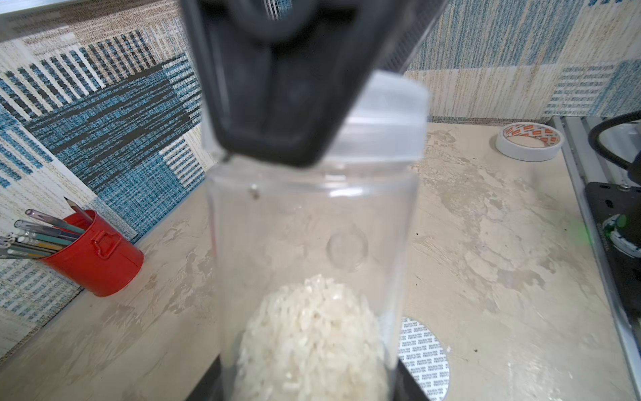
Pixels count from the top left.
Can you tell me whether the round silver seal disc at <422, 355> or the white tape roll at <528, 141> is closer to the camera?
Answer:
round silver seal disc
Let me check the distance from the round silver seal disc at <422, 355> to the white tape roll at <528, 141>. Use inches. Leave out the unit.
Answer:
17.3
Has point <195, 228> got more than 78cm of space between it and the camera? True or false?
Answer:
false
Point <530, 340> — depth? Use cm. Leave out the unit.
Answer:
25.4
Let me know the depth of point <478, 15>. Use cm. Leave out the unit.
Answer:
44.7
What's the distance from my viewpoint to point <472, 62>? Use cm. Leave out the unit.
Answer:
50.1
